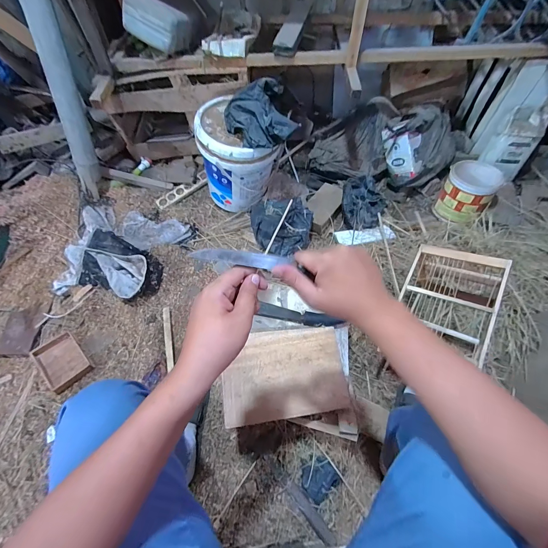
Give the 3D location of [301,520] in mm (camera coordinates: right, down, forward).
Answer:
(64, 582, 668)

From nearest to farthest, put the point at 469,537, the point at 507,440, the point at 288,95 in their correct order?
1. the point at 507,440
2. the point at 469,537
3. the point at 288,95

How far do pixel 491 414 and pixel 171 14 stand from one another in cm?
126.8

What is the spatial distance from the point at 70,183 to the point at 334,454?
1416mm

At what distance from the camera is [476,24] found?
0.917 meters

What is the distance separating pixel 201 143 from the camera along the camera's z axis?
3.110ft

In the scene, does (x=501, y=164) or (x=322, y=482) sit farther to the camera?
(x=501, y=164)

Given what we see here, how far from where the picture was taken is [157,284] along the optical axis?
1.016 meters

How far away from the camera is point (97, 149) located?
1329 millimetres

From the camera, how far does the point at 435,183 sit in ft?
3.963

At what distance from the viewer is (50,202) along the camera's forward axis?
1.105 metres

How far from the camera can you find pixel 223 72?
3.344 feet

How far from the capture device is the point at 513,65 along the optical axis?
103.8 cm

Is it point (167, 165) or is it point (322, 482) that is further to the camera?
point (167, 165)

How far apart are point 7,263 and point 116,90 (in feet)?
2.466

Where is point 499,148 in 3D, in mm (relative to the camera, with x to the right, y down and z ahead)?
(909, -505, 1139)

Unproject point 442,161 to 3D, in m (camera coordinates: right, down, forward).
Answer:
(0.711, -0.474, 1.197)

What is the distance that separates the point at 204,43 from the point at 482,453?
1268 mm

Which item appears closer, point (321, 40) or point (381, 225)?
point (381, 225)

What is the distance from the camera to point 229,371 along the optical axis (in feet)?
2.061

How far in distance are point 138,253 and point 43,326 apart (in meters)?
0.373

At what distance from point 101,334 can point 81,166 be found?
65.5 centimetres

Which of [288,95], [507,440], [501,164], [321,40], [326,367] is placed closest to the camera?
[507,440]
